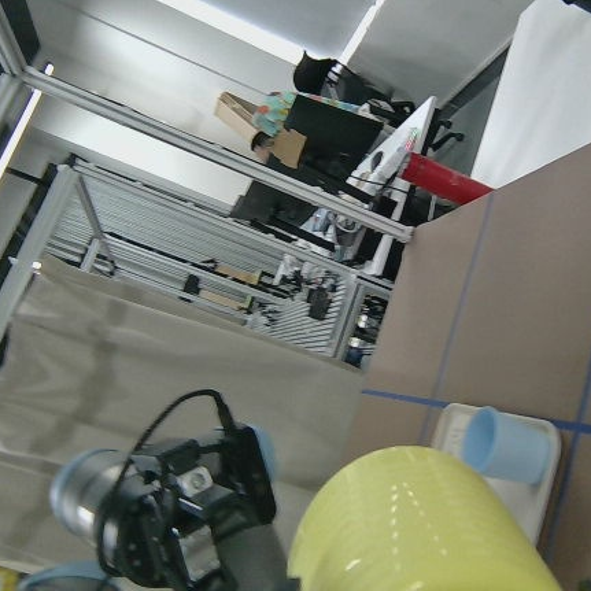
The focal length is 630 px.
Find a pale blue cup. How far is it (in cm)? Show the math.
Location: (503, 447)
Edges: (466, 431), (548, 468)
Size in pixels = sqrt((548 - 466)^2 + (468 - 431)^2) = 90 px
Actual size ≈ 10.0 cm
Depth = focal length * actual size / size in pixels = 630 * 10.0 / 90 = 70.0 cm
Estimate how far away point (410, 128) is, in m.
2.394
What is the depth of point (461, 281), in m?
1.153
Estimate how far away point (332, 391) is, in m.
1.972
